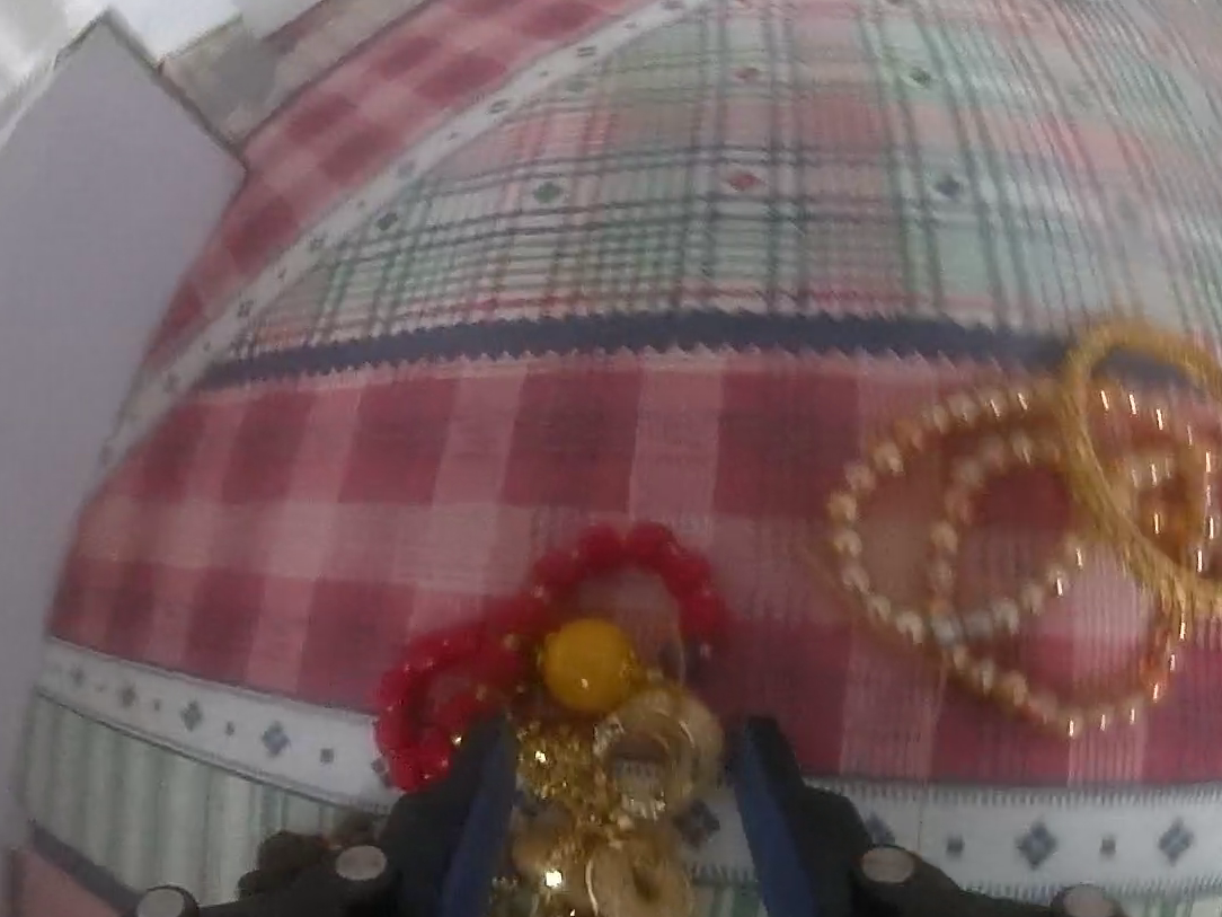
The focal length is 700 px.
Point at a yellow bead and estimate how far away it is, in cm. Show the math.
Position in the image: (585, 663)
Edge pixels: (548, 693), (630, 638)
Span in pixels = sqrt((630 - 548)^2 + (693 - 638)^2) = 99 px
True span: about 1.8 cm
Distance from the camera = focal length * true span / span in pixels = 700 * 1.8 / 99 = 12.7 cm
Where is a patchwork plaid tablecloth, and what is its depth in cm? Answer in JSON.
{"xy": [635, 276], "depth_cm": 15.9}
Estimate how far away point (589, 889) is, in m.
0.110
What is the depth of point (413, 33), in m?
0.226
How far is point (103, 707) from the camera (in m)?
0.166
